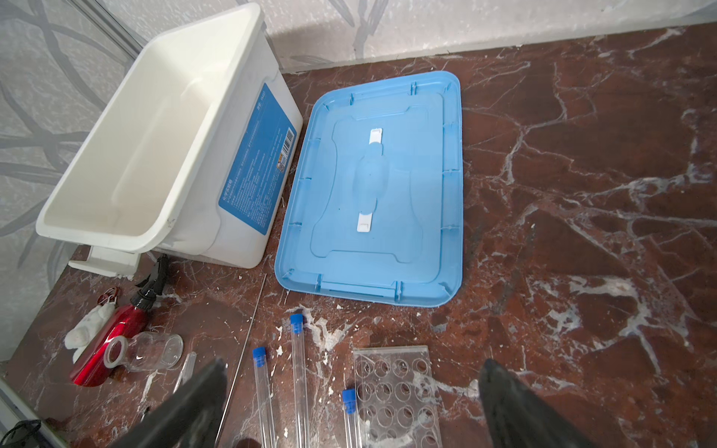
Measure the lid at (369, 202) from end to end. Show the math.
Actual span ≈ 34.0 cm
Edge pixels: (367, 300), (372, 82)
Apparent span = √((372 − 367)² + (300 − 82)²) = 218 px
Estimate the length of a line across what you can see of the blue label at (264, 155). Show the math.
Actual span ≈ 17.9 cm
Edge pixels: (241, 220), (282, 109)
Apparent span = √((282 − 241)² + (220 − 109)²) = 118 px
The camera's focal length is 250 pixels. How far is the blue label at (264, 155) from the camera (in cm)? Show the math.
Distance from the camera = focal length × actual span / apparent span = 250 × 17.9 / 118 = 37.9 cm
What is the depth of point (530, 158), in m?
0.314
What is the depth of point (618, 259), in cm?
25.0
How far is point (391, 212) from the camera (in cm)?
34.2
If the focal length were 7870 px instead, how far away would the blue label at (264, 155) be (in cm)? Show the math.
Distance from the camera = focal length × actual span / apparent span = 7870 × 17.9 / 118 = 1193.8 cm
